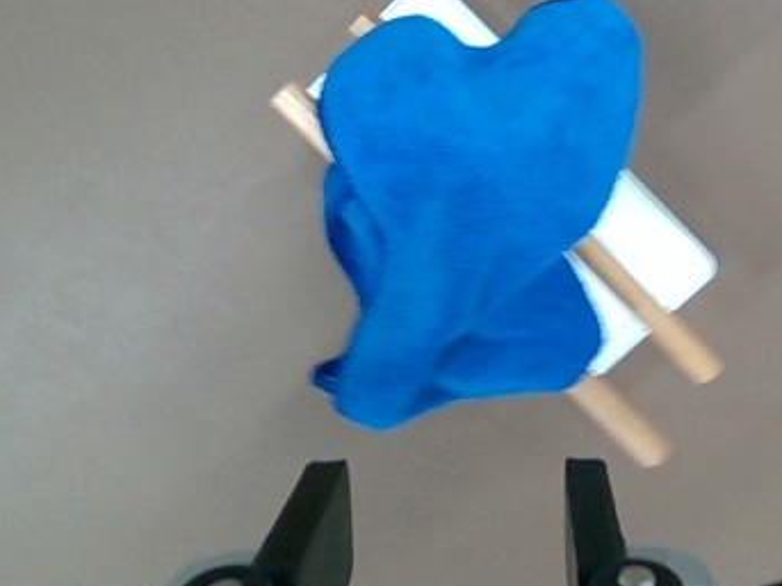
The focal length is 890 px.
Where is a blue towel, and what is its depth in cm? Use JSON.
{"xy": [477, 153], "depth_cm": 33.3}
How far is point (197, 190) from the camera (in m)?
0.518
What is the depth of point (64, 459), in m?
0.558
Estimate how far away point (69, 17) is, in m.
0.497
